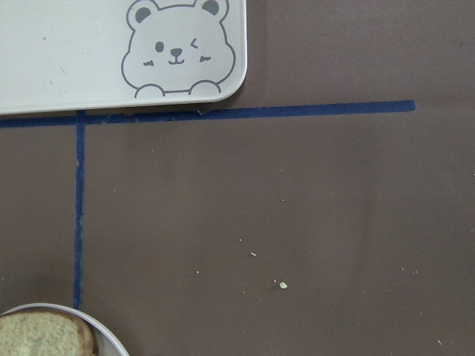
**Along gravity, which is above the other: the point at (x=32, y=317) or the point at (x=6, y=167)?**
point at (x=32, y=317)

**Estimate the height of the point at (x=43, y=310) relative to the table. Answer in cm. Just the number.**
3.7

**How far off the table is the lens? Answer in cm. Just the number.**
32.3

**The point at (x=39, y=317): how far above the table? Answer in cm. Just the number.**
4.1

